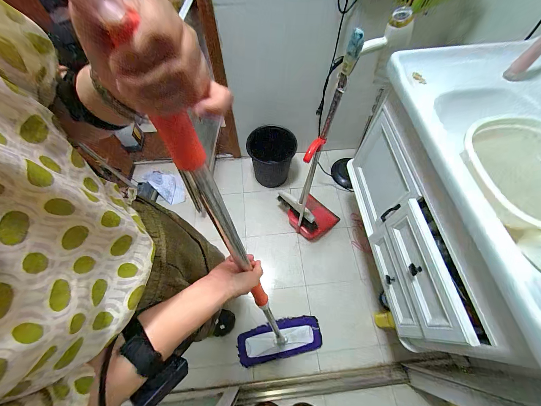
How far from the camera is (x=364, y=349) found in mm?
1081

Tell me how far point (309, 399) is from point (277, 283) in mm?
498

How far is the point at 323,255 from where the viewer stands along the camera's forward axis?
135.2 centimetres

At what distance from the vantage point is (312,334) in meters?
1.064

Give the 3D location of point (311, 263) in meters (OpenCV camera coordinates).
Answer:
(0.238, 0.349, 1.312)

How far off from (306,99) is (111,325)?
150.4 centimetres

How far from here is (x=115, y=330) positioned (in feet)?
0.832

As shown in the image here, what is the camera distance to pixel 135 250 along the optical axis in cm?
26.3

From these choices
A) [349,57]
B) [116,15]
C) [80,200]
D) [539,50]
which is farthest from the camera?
[539,50]

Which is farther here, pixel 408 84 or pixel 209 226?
pixel 209 226

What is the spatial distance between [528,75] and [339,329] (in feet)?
3.838

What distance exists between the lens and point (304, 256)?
1338 mm

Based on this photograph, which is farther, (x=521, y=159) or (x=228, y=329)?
(x=228, y=329)

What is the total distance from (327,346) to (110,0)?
4.235 ft

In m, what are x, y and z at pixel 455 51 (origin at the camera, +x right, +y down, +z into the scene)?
(0.563, -0.461, 0.691)

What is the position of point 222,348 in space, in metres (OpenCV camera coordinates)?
(-0.220, 0.676, 1.061)

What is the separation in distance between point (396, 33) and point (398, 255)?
0.737 meters

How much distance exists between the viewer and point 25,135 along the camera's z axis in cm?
19.1

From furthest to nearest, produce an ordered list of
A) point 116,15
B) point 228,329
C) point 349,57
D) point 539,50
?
point 228,329 > point 539,50 > point 349,57 > point 116,15

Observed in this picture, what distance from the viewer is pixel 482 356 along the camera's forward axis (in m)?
0.505

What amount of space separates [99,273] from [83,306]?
0.036m

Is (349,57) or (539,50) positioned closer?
(349,57)

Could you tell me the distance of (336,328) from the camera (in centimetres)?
112.1
